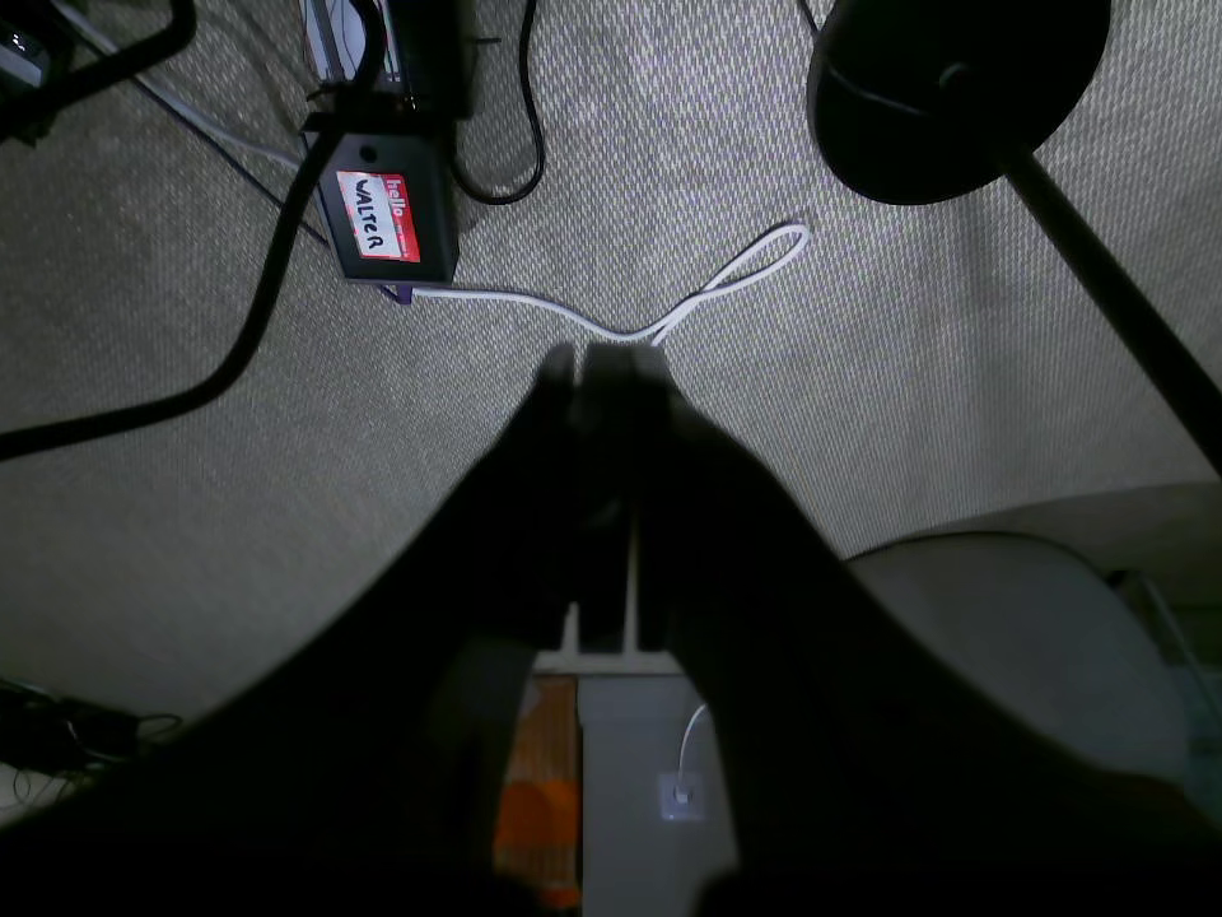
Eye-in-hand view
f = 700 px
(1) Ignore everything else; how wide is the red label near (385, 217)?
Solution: 5.1 centimetres
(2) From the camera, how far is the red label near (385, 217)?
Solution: 54.9 centimetres
